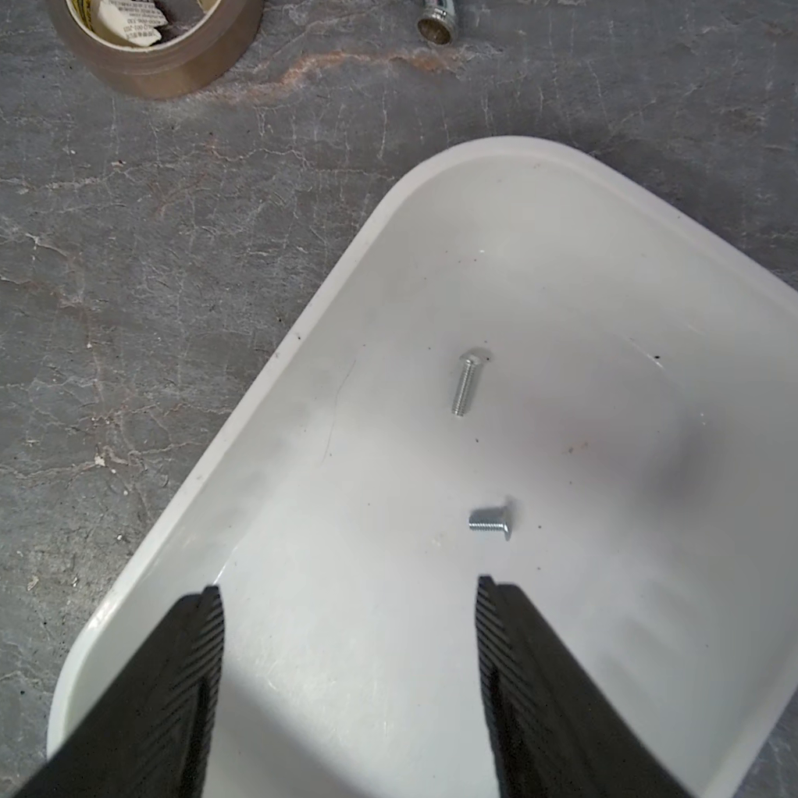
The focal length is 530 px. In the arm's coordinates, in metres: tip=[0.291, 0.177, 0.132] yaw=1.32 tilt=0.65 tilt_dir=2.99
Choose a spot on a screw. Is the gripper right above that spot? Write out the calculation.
Screw: pixel (472, 358)
Where the gripper would land: (373, 527)
Gap right in the image ≈ 0.041 m
Gap up in the image ≈ 0.063 m
Image right, in the arm's axes = (cos(yaw), sin(yaw)) = (cos(1.32), sin(1.32)) = (0.248, 0.969)
Image up, in the arm's axes = (-sin(yaw), cos(yaw)) = (-0.969, 0.248)
Move = gap right * image right + gap up * image up = 0.041 * (0.248, 0.969) + 0.063 * (-0.969, 0.248) = (-0.051, 0.055) m
Target = tip + move = (0.291, 0.177) + (-0.051, 0.055) = (0.240, 0.232) m
Length of the move = sqrt((-0.051)^2 + 0.055^2) = 0.075 m
Lined up (within 0.02 m)? 0.075 >= 0.02, so no
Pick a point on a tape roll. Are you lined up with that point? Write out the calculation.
Tape roll: pixel (159, 71)
Where the gripper would land: (373, 527)
Gap right in the image ≈ -0.092 m
Gap up in the image ≈ 0.180 m
Image right, in the arm's axes = (cos(yaw), sin(yaw)) = (cos(1.32), sin(1.32)) = (0.248, 0.969)
Image up, in the arm's axes = (-sin(yaw), cos(yaw)) = (-0.969, 0.248)
Move = gap right * image right + gap up * image up = -0.092 * (0.248, 0.969) + 0.180 * (-0.969, 0.248) = (-0.197, -0.045) m
Target = tip + move = (0.291, 0.177) + (-0.197, -0.045) = (0.094, 0.132) m
Length of the move = sqrt((-0.197)^2 + (-0.045)^2) = 0.202 m
Lined up (within 0.02 m)? 0.202 >= 0.02, so no
